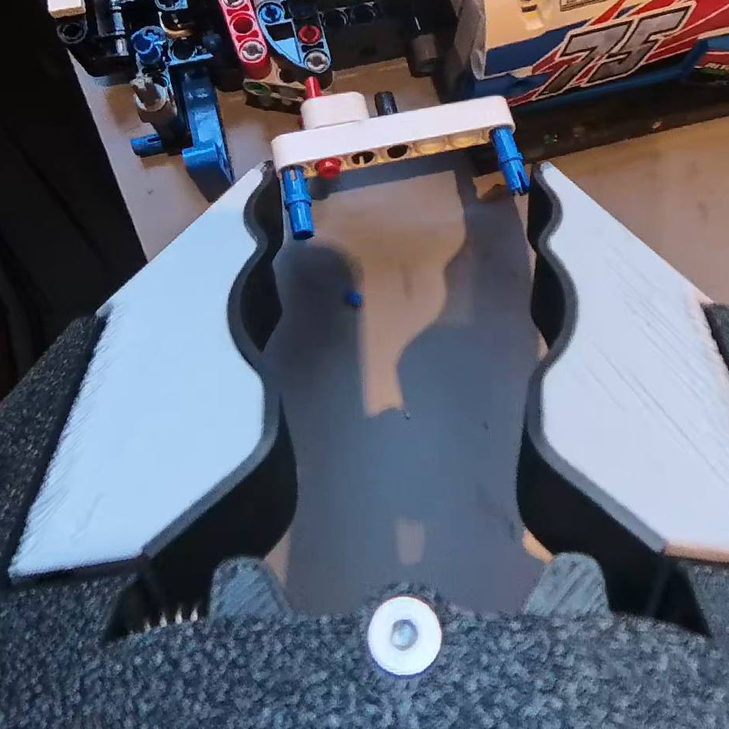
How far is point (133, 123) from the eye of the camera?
0.558 ft

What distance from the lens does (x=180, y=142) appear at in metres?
0.164

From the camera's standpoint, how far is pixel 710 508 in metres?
0.068

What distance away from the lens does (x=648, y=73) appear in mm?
154

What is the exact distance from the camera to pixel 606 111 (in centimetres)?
15.8

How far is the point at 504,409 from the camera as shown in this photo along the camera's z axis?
163 millimetres

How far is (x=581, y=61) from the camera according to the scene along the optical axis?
5.48 inches

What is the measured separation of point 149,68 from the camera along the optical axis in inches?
5.99

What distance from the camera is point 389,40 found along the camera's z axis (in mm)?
160
